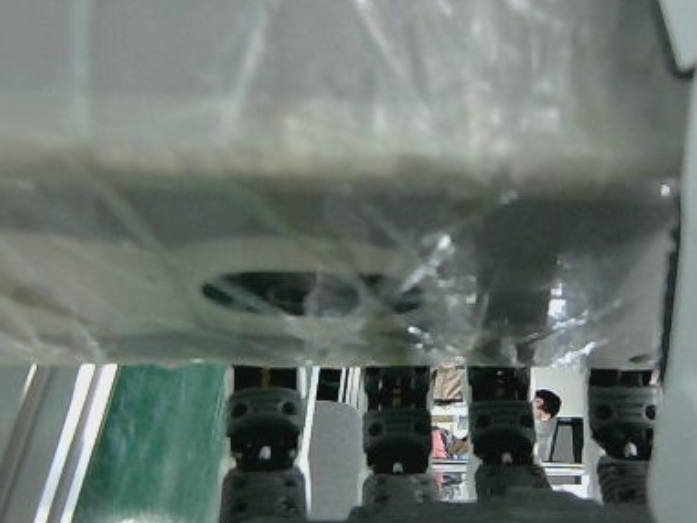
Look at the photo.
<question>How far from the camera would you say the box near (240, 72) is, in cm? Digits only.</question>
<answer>9.1</answer>
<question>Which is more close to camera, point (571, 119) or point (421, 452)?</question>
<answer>point (571, 119)</answer>
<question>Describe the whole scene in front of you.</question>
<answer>A large pale object covered in shiny, wrinkled clear plastic fills the upper part of the view, with a dark oval opening on it. Below it are several dark, jointed robot fingers, with a green surface and pale strips to the left. Through the gaps between the fingers, a bright room with a dark-haired person can be seen.</answer>
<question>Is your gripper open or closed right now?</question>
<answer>It looks open, with the fingers extended and spread apart.</answer>
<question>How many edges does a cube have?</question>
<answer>A cube has twelve edges.</answer>
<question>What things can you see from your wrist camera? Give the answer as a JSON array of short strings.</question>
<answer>["large pale object wrapped in clear plastic", "dark jointed robot fingers", "green surface", "pale metallic strips", "dark-haired person in the background"]</answer>
